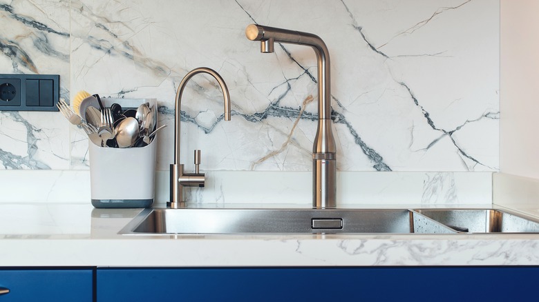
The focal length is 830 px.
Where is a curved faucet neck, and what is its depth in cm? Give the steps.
Position in the image: (180, 103)
Endpoints: (174, 163), (215, 71)
Size in pixels = sqrt((215 - 174)**2 + (163 - 71)**2) = 101 px
Real size ~ 21.0 cm
Distance from the camera = focal length * real size / size in pixels = 830 * 21.0 / 101 = 172.6 cm
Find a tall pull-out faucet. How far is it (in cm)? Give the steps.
Position in the image: (324, 108)
Endpoints: (288, 29), (335, 206)
Size in pixels = sqrt((335 - 288)**2 + (206 - 29)**2) = 183 px
Real size ~ 38.5 cm
Distance from the camera = focal length * real size / size in pixels = 830 * 38.5 / 183 = 174.6 cm
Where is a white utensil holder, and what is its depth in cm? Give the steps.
Position in the image: (123, 170)
Endpoints: (119, 206), (130, 100)
Size in pixels = sqrt((130 - 119)**2 + (206 - 100)**2) = 107 px
Real size ~ 22.0 cm
Distance from the camera = focal length * real size / size in pixels = 830 * 22.0 / 107 = 170.7 cm
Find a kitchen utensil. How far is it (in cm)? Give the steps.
Position in the image: (79, 121)
Endpoints: (58, 102), (101, 143)
Size in pixels = sqrt((101 - 58)**2 + (143 - 102)**2) = 59 px
Real size ~ 12.1 cm
Distance from the camera = focal length * real size / size in pixels = 830 * 12.1 / 59 = 170.2 cm
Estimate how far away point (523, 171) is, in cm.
174.0
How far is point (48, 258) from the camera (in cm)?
138.3
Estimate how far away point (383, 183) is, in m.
1.832
